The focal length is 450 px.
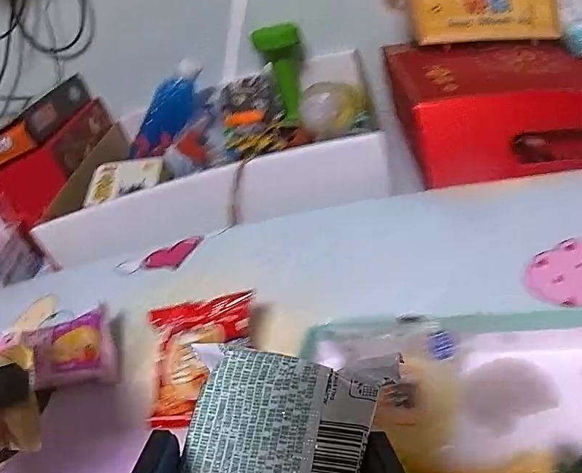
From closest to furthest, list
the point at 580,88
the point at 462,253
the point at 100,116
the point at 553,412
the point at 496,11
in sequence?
the point at 553,412 → the point at 462,253 → the point at 580,88 → the point at 496,11 → the point at 100,116

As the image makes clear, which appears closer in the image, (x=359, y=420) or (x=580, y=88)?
(x=359, y=420)

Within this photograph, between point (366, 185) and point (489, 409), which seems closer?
point (489, 409)

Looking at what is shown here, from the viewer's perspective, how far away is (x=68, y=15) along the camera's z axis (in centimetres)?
61.2

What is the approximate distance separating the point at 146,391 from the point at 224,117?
45.0 centimetres

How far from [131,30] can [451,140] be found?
1.701 feet

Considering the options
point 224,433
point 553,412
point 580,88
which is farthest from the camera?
point 580,88

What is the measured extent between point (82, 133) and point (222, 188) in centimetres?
35.3

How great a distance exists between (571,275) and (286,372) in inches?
9.49

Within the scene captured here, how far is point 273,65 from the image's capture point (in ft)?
2.051

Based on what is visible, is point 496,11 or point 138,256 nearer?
point 138,256

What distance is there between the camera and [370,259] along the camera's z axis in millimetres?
329

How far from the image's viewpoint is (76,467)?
24.4 cm

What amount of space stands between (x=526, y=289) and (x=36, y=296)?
457 mm

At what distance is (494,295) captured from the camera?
270 millimetres

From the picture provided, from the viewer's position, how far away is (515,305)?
0.259m

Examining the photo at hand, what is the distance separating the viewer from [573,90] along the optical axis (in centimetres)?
38.6

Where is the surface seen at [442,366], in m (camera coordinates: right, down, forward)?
(0.072, 0.059, 0.195)

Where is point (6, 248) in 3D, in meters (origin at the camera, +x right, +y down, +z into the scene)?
(-0.415, 0.001, 0.567)

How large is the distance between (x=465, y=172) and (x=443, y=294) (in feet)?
0.624

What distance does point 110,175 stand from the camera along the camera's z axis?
573 millimetres

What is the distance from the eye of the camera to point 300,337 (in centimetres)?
28.7

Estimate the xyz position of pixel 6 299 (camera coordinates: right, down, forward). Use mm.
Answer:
(-330, 60, 444)
